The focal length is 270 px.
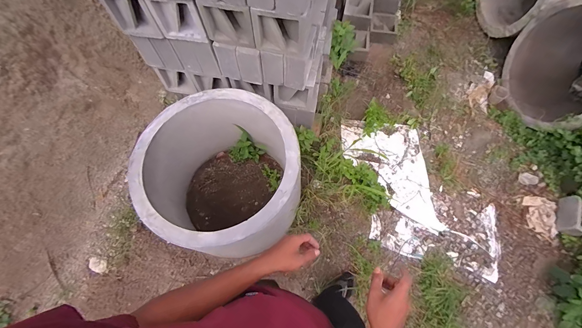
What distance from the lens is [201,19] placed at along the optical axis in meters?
1.026

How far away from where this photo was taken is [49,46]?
1422 millimetres

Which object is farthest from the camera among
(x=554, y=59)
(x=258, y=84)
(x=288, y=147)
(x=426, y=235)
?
(x=554, y=59)

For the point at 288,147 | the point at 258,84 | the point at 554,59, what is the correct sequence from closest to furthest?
the point at 288,147 < the point at 258,84 < the point at 554,59

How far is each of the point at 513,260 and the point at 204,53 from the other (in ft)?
6.026

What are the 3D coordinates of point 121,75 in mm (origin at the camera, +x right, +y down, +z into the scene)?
(-1029, -534, 1622)

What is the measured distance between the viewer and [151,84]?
5.576 ft

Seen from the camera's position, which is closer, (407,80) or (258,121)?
(258,121)

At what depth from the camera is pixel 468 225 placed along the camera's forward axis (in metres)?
1.465

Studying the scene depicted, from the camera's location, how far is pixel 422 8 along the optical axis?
2.033 meters

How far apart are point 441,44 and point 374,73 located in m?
0.536

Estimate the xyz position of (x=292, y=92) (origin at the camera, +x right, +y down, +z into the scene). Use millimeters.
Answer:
(6, -364, 1367)

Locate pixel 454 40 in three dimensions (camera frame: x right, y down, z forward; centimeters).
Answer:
(118.3, -88.8, 192.8)

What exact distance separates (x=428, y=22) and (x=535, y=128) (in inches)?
40.47

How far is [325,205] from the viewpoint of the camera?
1507 millimetres

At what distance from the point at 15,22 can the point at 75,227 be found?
3.479ft

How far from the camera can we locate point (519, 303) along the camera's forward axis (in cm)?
131.3

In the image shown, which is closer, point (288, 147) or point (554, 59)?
point (288, 147)

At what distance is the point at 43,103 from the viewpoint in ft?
4.471

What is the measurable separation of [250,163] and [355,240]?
733 millimetres

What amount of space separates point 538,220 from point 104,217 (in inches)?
91.93

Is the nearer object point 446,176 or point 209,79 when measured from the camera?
point 209,79

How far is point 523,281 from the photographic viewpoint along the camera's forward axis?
1335 mm
